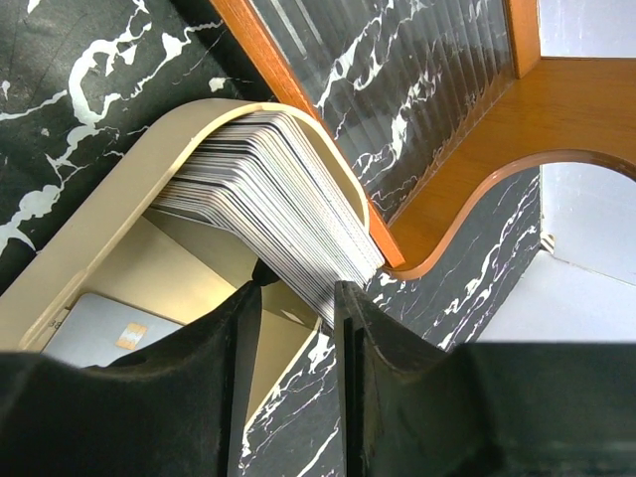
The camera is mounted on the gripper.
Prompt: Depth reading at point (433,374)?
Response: 3.9cm

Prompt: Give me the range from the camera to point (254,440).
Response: 24.7cm

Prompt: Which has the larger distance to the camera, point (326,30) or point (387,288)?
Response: point (387,288)

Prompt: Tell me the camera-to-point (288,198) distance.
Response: 12.1cm

